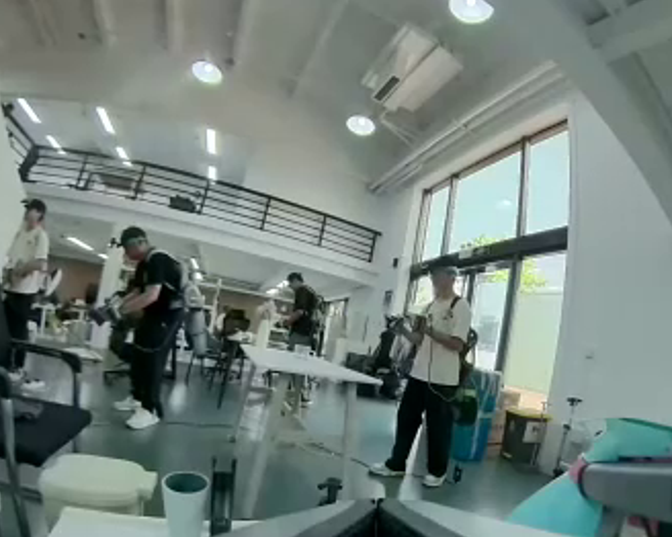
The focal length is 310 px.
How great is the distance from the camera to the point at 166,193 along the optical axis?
569.4 centimetres

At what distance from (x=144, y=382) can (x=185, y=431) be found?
48.1 cm

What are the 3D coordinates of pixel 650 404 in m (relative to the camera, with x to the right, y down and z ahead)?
(2.623, 0.969, 1.653)

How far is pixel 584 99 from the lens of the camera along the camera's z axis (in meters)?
3.155

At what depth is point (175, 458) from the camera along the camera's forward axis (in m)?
1.550

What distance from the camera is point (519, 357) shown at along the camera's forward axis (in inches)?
131.38

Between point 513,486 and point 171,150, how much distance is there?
23.258 feet

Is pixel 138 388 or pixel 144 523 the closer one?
pixel 144 523

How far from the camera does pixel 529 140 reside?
419.9 centimetres

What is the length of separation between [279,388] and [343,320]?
19.097 ft

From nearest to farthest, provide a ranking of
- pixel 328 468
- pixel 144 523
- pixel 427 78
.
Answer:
pixel 144 523 < pixel 328 468 < pixel 427 78

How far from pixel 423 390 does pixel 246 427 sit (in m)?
1.531

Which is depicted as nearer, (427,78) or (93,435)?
(93,435)

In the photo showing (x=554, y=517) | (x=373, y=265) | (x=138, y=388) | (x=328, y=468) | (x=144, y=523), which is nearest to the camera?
(x=554, y=517)

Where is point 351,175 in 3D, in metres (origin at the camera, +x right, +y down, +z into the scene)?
(0.317, -2.059, 6.951)

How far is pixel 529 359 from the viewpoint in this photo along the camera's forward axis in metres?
3.194

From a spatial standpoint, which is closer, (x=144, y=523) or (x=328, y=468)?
(x=144, y=523)

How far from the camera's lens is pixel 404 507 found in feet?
0.265

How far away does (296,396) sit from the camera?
2.170 m

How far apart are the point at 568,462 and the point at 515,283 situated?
244.1 centimetres

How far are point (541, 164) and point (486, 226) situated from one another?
1.219 meters

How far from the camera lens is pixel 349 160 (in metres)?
6.892

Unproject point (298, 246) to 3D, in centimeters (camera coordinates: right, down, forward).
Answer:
(-74.6, -43.3, 625.9)
